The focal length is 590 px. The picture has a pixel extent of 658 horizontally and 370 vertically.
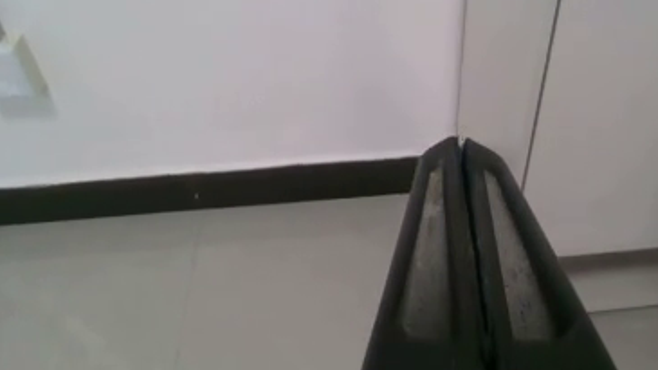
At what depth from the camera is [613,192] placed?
46.0 cm

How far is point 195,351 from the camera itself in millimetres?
608

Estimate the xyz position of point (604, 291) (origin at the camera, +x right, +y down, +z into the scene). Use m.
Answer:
(0.291, 0.113, 0.586)

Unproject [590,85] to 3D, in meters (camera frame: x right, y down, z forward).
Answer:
(0.181, -0.069, 0.384)

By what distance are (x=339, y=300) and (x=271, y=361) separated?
94 mm

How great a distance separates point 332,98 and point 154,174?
21.9cm

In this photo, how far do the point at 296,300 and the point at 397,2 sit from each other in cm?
32.4

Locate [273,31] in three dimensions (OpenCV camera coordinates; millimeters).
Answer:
(-52, -150, 586)

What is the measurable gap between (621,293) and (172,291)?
0.480m

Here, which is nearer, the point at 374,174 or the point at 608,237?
the point at 608,237

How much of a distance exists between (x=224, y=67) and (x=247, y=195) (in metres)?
0.160

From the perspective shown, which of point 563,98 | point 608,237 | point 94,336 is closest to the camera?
point 563,98

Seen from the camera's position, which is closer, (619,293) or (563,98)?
(563,98)

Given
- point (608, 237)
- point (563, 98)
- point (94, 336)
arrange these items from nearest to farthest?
point (563, 98), point (608, 237), point (94, 336)

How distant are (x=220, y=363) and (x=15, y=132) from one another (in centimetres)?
31.8

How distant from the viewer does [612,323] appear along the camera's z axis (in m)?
0.583

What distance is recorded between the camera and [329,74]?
61.7 centimetres

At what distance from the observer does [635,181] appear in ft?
1.491

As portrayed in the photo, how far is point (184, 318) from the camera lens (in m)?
0.634

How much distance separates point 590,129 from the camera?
0.412 meters

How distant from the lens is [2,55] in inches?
22.75

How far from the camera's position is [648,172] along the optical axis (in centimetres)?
44.9
